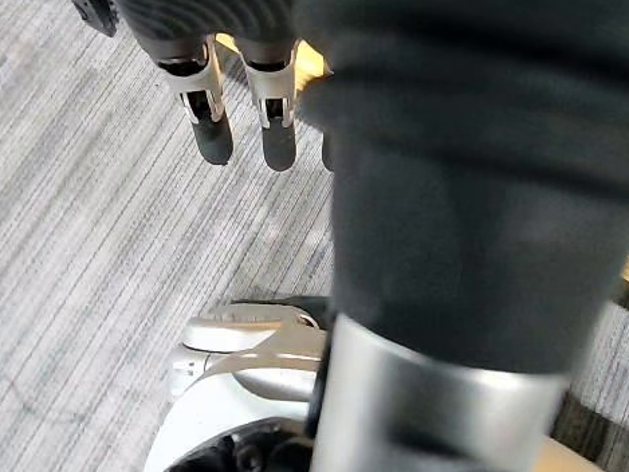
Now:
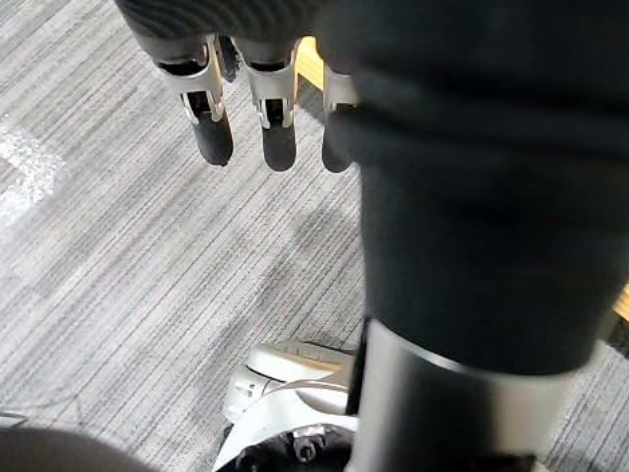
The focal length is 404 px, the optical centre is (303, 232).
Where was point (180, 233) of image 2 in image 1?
[84, 210]
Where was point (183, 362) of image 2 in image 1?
[112, 342]
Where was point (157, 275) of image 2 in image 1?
[67, 258]
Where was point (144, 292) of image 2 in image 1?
[56, 279]
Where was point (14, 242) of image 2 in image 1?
out of view
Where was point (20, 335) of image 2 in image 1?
out of view
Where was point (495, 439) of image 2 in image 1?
on the gripper
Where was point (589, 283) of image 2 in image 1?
on the gripper
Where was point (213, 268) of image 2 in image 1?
[128, 241]
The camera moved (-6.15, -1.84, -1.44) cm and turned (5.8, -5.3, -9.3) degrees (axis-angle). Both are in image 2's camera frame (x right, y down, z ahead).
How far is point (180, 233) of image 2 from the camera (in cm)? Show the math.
Same point in image 1: (84, 210)
Lens distortion: small
Without the rotation = (84, 210) rotated by (-5.8, 5.3, 9.3) degrees = (134, 220)
Parallax in x = 134 - 180 = -46 px
Pixels from centre = 134 - 303 = -169 px
Depth = (focal length * move right - pixels from centre * move ahead) / parallax = (404 * (-6.15) - (-169) * (-1.44)) / (-46) = (-2484.6 - 243.36) / (-46) = -2727.96 / (-46) = 59.3 cm
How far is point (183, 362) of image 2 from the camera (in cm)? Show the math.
Same point in image 1: (112, 342)
Lens distortion: small
Without the rotation = (112, 342) rotated by (-5.8, 5.3, 9.3) degrees = (133, 352)
Parallax in x = 133 - 183 = -50 px
Pixels from centre = 133 - 303 = -170 px
Depth = (focal length * move right - pixels from centre * move ahead) / parallax = (404 * (-6.15) - (-170) * (-1.44)) / (-50) = (-2484.6 - 244.8) / (-50) = -2729.4 / (-50) = 54.6 cm
